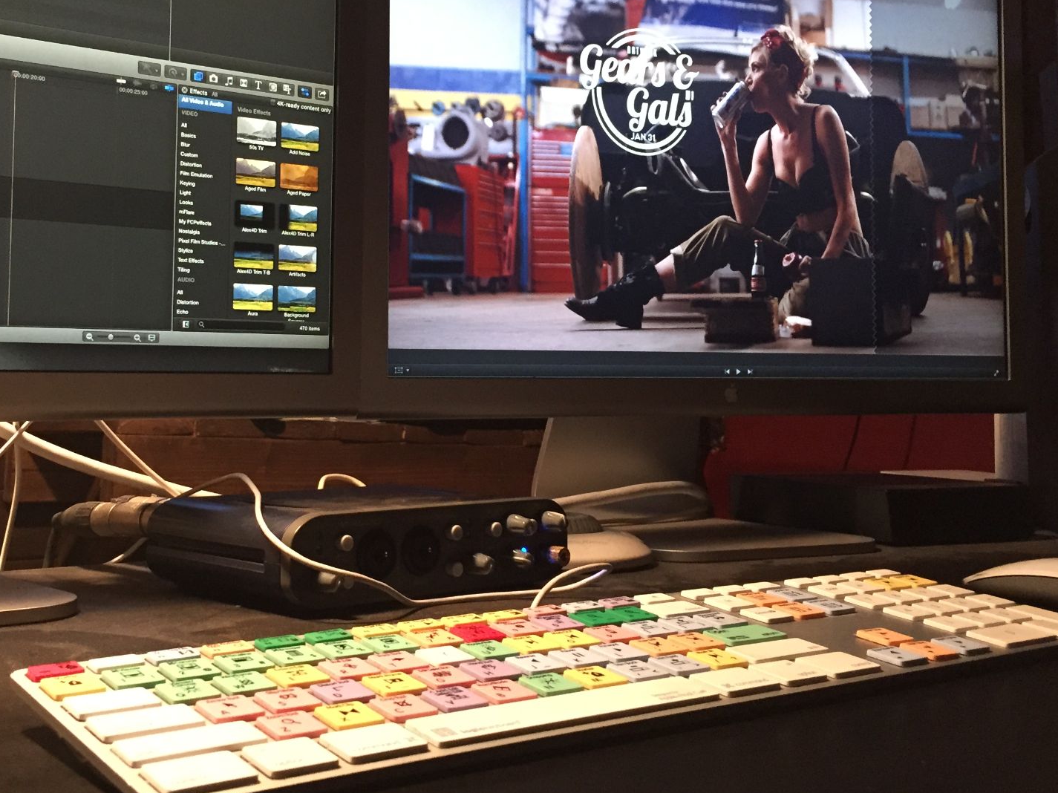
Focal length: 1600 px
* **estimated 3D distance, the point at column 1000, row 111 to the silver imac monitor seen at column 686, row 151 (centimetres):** 27.5
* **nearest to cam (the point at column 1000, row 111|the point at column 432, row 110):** point at column 432, row 110
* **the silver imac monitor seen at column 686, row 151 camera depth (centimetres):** 102.7
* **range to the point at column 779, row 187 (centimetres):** 105.6
